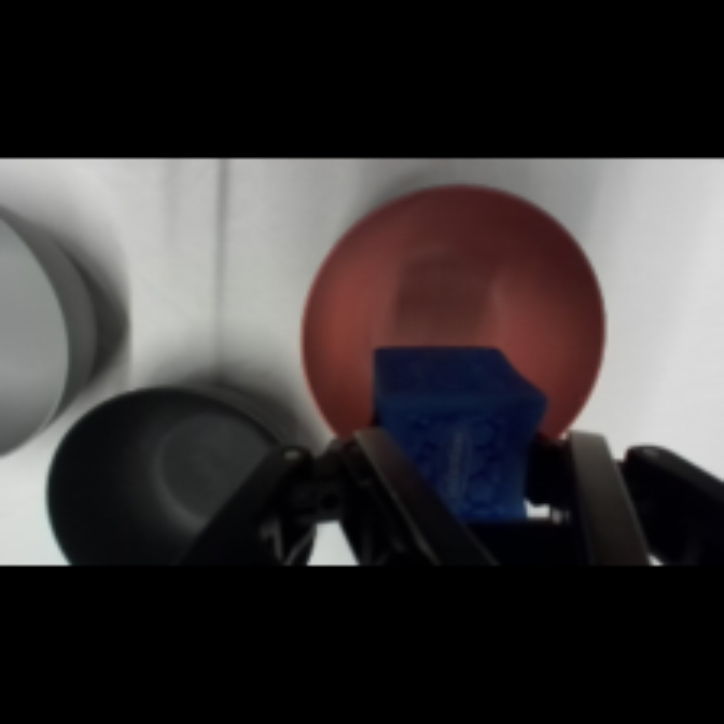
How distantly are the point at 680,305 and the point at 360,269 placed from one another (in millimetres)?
226

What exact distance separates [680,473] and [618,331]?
0.213 m

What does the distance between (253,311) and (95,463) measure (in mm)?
150

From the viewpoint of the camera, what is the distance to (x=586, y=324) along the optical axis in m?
0.228

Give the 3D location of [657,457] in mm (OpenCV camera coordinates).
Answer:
(79, 24, 105)

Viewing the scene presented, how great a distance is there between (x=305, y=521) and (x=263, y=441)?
0.202m

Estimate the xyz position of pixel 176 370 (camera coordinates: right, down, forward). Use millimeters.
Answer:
(-139, 2, 291)

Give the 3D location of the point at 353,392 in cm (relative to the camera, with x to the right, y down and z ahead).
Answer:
(-0.6, 1.8, 26.7)

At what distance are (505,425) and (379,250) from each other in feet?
0.524

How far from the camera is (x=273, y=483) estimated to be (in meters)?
0.095

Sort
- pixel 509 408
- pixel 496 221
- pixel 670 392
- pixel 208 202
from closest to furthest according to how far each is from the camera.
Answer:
pixel 509 408
pixel 496 221
pixel 208 202
pixel 670 392

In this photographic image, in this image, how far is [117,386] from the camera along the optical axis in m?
0.295

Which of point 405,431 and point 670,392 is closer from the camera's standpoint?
point 405,431

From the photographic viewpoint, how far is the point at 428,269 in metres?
0.269

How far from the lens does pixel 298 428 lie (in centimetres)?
29.9

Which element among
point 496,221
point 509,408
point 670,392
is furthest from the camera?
point 670,392

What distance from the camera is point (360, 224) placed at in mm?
212

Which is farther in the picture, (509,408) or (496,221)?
(496,221)

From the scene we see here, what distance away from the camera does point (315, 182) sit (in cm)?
26.1

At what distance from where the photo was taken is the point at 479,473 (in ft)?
0.437

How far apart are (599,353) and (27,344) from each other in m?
0.389

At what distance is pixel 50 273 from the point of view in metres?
0.222

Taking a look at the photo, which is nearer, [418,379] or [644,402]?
[418,379]
